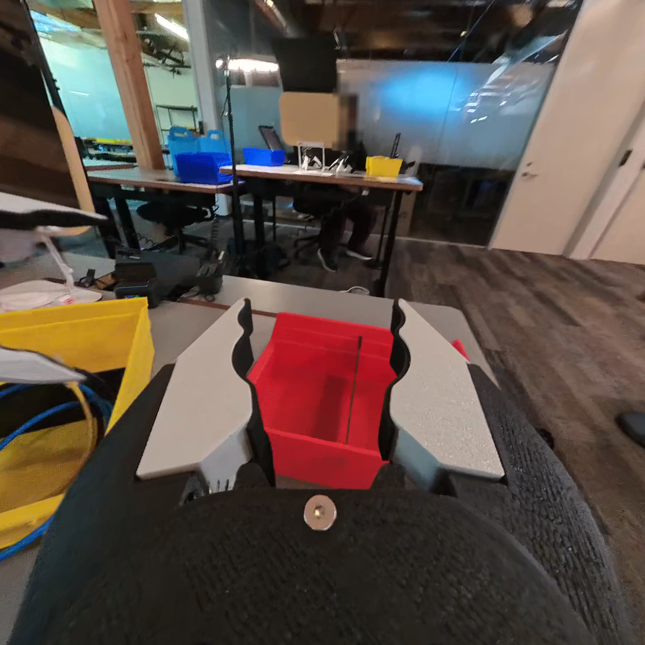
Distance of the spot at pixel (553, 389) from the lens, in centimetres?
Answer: 147.2 centimetres.
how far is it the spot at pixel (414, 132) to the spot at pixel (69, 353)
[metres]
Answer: 3.897 metres.
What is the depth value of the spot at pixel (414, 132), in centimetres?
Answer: 322.1 centimetres.
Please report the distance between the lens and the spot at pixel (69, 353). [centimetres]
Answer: 43.8 centimetres.
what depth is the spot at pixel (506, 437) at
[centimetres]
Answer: 6.7 centimetres.
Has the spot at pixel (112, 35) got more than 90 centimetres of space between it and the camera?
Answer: Yes.
